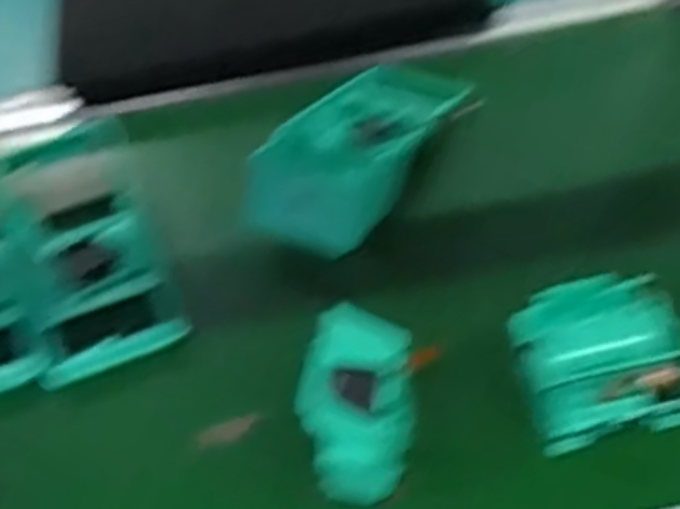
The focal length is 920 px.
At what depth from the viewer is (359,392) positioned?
43.8cm

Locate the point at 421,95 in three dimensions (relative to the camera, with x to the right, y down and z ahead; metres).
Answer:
(0.060, -0.117, 0.680)

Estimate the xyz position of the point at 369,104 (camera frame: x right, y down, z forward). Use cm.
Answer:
(2.1, -10.9, 66.7)

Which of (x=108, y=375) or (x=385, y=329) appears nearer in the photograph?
(x=385, y=329)

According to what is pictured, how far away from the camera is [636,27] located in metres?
0.730

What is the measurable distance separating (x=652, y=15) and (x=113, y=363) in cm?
49.8

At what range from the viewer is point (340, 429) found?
1.423ft

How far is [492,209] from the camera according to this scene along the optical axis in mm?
623

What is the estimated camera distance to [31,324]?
559 mm

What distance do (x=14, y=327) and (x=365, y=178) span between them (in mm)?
235

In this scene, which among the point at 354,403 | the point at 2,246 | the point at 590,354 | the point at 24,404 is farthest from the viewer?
the point at 2,246

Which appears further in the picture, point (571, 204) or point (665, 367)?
point (571, 204)

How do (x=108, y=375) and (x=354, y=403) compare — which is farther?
(x=108, y=375)

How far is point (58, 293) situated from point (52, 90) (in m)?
0.247

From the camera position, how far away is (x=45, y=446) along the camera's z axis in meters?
0.540

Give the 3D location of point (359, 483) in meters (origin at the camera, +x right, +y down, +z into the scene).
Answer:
(0.009, 0.110, 0.443)

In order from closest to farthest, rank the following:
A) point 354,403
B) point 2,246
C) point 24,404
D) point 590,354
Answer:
point 354,403 → point 590,354 → point 24,404 → point 2,246

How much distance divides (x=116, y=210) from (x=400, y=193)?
0.192 metres

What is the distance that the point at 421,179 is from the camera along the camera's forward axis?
2.120 feet

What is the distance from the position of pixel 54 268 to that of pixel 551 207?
327 mm

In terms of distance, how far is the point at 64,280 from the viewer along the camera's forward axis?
58.3cm

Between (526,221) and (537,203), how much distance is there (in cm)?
2.4

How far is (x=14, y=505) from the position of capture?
1.753ft
